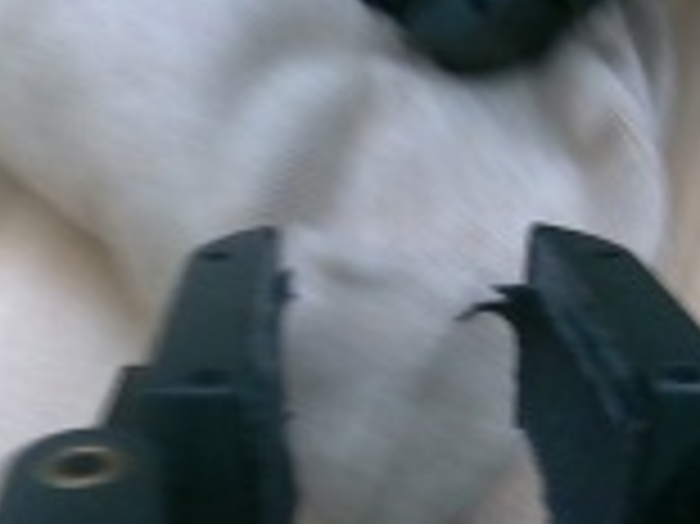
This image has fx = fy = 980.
**between the spot at pixel (60, 219) and the spot at pixel (566, 399) which is further from camera**
the spot at pixel (60, 219)

**What's the as-the-crow-flies distance from the spot at pixel (566, 399) to the spot at pixel (187, 210)? [m]**
0.050 m

**Can you measure the spot at pixel (630, 404) to the spot at pixel (539, 318)? [m]**
0.019 m

**Does the spot at pixel (187, 210) appear closer to the camera than the spot at pixel (264, 521) in this picture?**
no

**Which of the two, the spot at pixel (499, 214) or the spot at pixel (630, 404), is further from the camera?**
the spot at pixel (499, 214)

**How far is the spot at pixel (539, 318) from me, looking through this camera? [m]**
0.093 m

**Judging from the image, how far is the spot at pixel (264, 521) from the spot at pixel (499, 214)? [m]**
0.055 m

